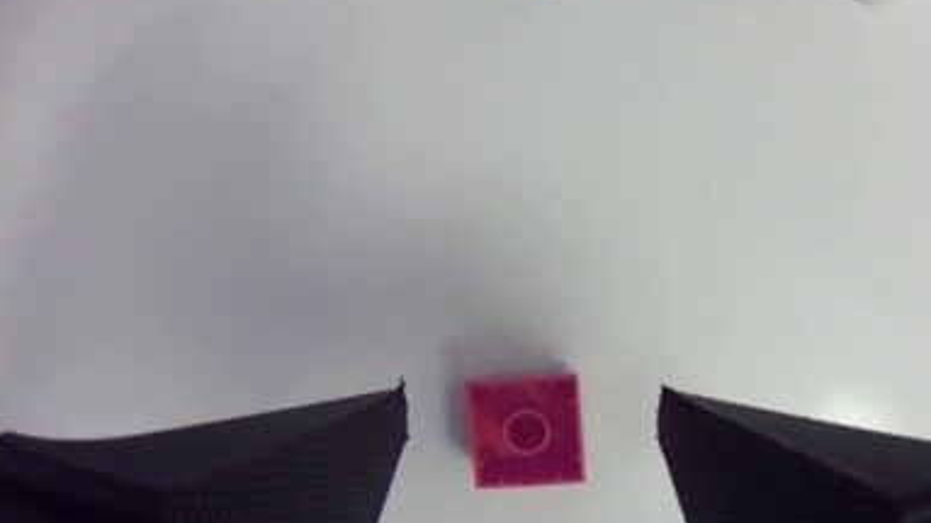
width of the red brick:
0.031 metres.
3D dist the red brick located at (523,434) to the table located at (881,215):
0.146 metres.
